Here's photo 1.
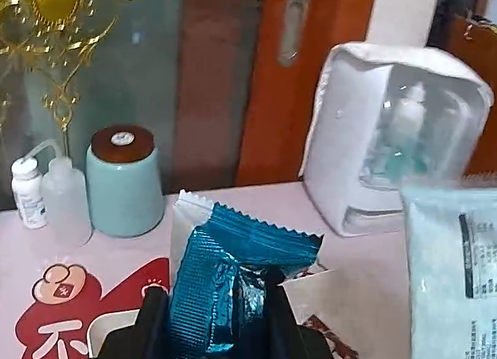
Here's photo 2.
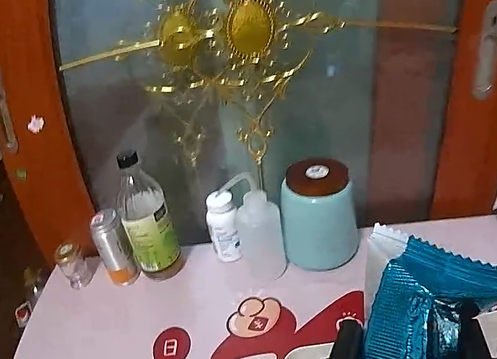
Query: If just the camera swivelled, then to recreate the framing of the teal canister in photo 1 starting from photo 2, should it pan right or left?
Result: right
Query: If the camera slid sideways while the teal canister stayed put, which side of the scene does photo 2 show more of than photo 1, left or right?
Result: left
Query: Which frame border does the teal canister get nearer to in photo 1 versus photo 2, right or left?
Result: left
